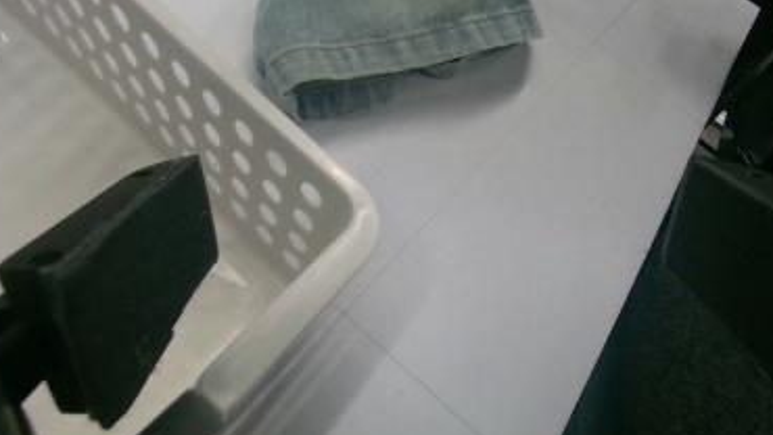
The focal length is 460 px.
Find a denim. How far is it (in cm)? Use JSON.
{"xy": [364, 24], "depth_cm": 22.7}
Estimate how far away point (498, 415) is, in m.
0.195
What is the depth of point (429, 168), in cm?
25.0
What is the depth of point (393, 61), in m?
0.232
